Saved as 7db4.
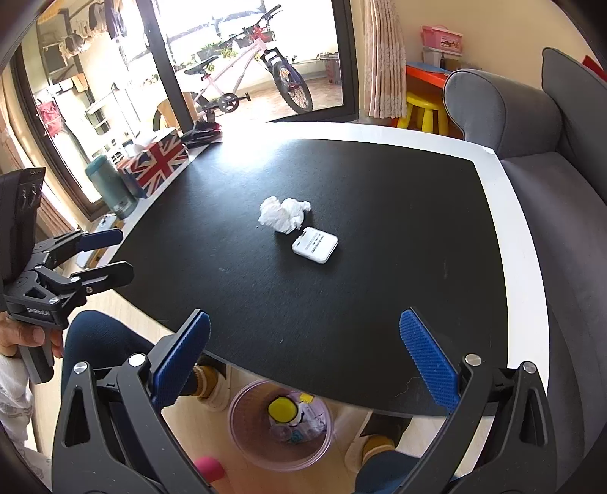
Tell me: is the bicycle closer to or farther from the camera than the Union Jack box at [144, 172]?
Farther
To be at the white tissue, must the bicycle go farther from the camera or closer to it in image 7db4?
Closer
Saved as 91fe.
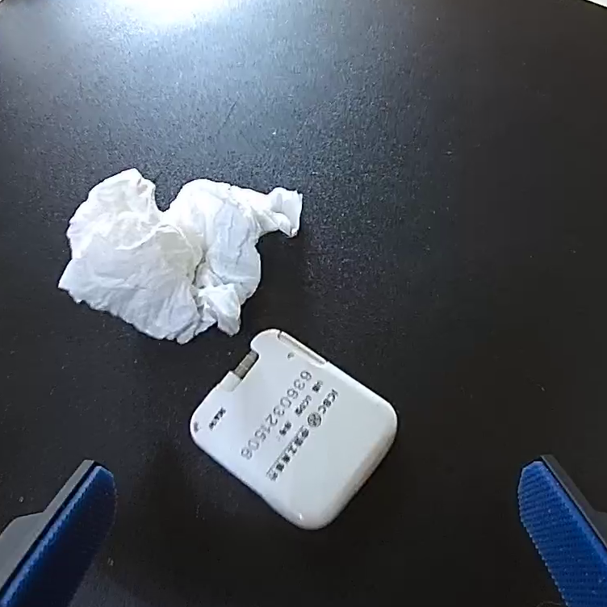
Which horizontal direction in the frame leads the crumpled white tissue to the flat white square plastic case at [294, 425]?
Right
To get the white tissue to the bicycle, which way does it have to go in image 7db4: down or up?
Up
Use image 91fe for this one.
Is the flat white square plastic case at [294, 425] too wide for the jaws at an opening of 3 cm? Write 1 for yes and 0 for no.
1
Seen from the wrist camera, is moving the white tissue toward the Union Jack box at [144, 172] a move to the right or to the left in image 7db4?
Left
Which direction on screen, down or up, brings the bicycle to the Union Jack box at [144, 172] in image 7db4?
Down
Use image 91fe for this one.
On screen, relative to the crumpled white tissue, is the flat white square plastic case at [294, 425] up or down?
Down
